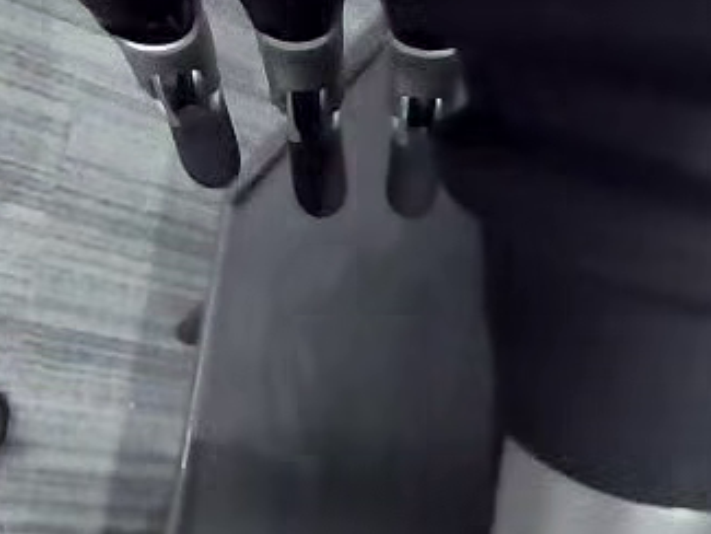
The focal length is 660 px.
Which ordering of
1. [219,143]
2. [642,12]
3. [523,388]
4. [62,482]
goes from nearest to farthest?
[642,12]
[523,388]
[219,143]
[62,482]

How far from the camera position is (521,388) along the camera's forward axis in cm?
7.5

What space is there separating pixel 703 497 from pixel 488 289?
3.4 centimetres

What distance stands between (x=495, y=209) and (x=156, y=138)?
0.636m

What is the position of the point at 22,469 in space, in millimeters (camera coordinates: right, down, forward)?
(-271, 168, 580)

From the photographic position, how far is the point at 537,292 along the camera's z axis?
0.220 ft

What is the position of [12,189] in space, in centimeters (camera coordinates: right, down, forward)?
(-29.0, -6.5, 61.5)

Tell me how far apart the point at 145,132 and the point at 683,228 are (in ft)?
2.143

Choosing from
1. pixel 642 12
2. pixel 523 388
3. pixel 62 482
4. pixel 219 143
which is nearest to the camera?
pixel 642 12

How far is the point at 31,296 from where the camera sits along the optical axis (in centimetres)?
60.5

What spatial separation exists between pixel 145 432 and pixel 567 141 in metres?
0.612

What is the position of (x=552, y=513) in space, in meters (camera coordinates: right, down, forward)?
(0.024, 0.030, 0.077)

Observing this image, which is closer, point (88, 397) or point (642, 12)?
point (642, 12)

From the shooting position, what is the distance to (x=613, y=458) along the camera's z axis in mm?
69

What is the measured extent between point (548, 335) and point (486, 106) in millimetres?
25

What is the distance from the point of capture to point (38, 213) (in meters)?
0.618

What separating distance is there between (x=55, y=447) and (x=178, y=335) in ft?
0.438

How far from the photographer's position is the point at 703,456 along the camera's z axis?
65 millimetres

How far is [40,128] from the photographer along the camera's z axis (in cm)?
63.1

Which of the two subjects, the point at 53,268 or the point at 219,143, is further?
the point at 53,268

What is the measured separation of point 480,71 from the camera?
0.207 ft

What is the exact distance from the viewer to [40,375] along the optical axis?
0.598 metres

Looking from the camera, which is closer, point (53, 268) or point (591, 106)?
point (591, 106)
